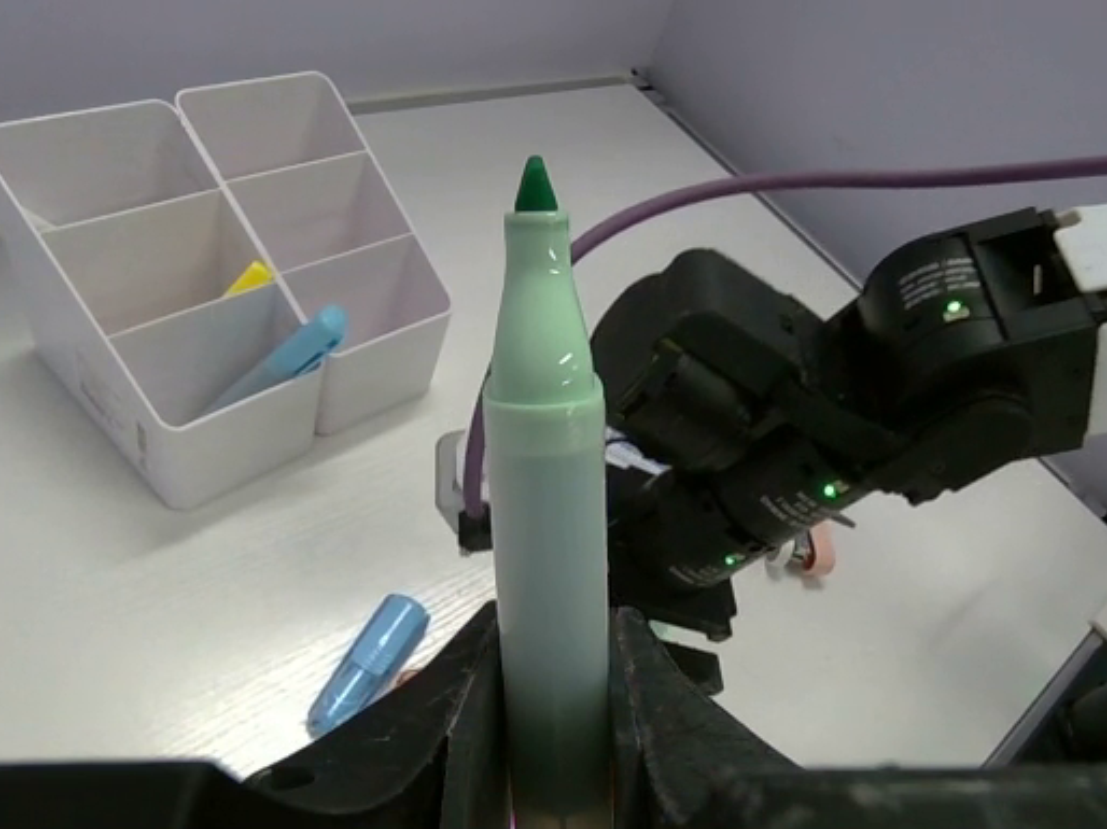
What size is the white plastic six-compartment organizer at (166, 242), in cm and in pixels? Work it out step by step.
Physical span ≈ 21.5 cm
Edge pixels: (37, 344), (382, 171)
Span in the image = √((382 - 37)² + (344 - 171)²) = 386 px
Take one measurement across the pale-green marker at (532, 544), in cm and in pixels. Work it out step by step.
Physical span ≈ 1.4 cm
Edge pixels: (494, 545), (604, 543)
Span in the image = √((604 - 494)² + (545 - 543)²) = 110 px
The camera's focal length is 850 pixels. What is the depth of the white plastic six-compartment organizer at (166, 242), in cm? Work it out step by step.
Distance from the camera = focal length × physical span / span in the image = 850 × 21.5 / 386 = 47.3 cm
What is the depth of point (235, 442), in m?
0.437
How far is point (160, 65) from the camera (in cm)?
61.2
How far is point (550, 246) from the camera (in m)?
0.096
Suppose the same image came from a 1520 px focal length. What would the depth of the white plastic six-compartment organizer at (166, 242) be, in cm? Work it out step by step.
Distance from the camera = focal length × physical span / span in the image = 1520 × 21.5 / 386 = 84.7 cm
